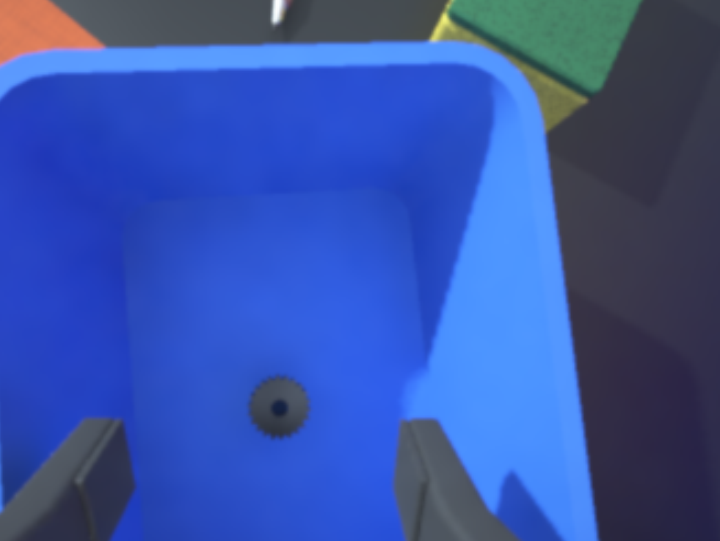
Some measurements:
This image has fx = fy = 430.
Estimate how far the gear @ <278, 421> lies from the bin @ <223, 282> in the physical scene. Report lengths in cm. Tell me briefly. The vector from the bin @ <223, 282> to the gear @ <278, 421> has a length of 6.1 centimeters.
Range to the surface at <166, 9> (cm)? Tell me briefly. The distance from the camera to the surface at <166, 9> is 19.3 centimeters.
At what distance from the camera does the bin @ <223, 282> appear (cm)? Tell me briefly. The distance between the lens and the bin @ <223, 282> is 17.4 centimeters.
